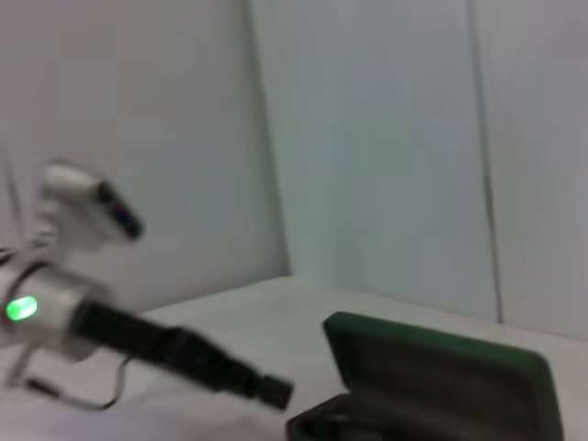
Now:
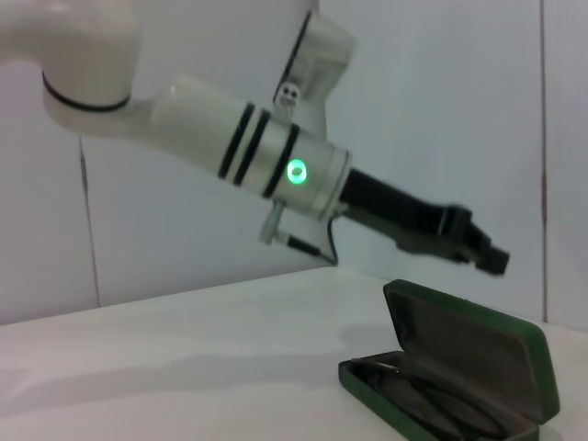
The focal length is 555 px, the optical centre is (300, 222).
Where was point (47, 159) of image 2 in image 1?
out of view
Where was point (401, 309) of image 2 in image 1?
[346, 331]
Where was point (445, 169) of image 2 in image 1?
[389, 172]
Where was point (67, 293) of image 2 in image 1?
out of view
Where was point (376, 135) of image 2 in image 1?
[318, 141]
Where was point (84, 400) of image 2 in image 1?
out of view
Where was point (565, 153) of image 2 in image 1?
[505, 150]
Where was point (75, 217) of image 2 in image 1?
out of view
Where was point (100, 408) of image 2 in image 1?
out of view
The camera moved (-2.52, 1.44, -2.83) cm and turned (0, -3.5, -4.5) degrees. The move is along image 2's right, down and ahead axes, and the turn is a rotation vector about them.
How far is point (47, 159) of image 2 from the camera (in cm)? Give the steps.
In image 1: out of view, so can't triangulate
Depth ~ 66.1 cm
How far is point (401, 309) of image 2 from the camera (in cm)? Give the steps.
In image 1: (346, 331)
Lens distortion: small
Without the rotation = (346, 331) rotated by (0, 3.5, 4.5) degrees = (372, 336)
Shift in x = 372 - 401 = -29 px
Pixels from centre = 372 - 300 = 72 px
Depth = (focal length * move right - pixels from centre * move ahead) / shift = (555 * (-2.52) - 72 * (-2.83)) / (-29) = (-1398.6 - (-203.76)) / (-29) = -1194.84 / (-29) = 41.2 cm
